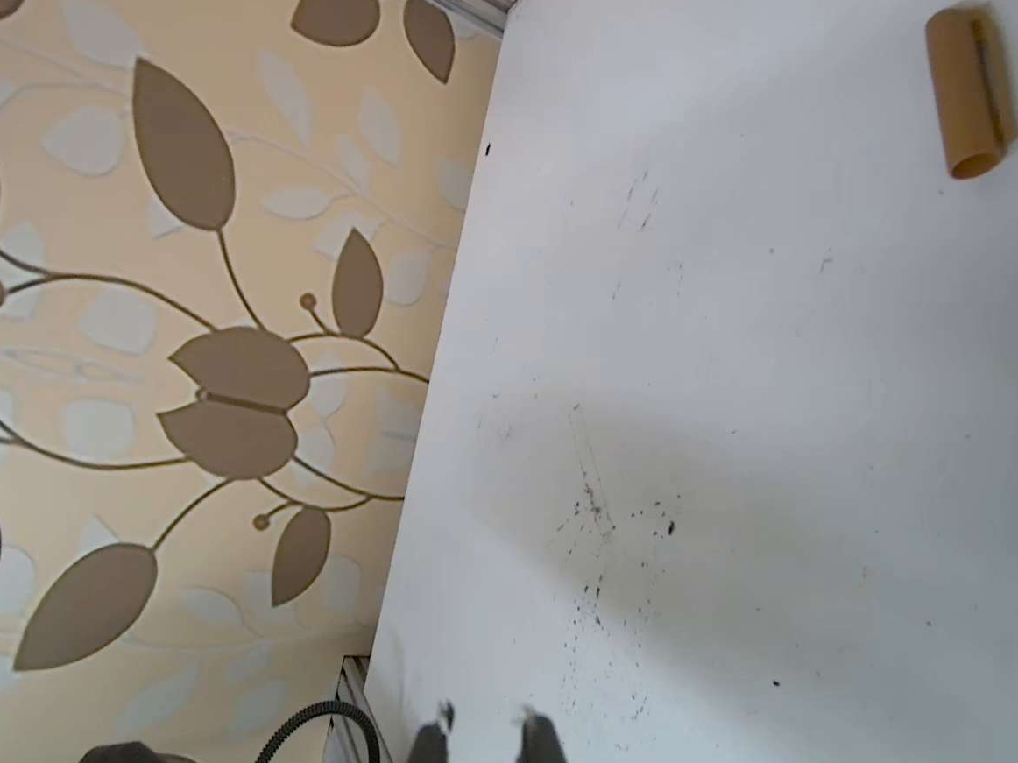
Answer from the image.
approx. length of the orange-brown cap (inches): 2.3
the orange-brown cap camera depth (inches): 7.4
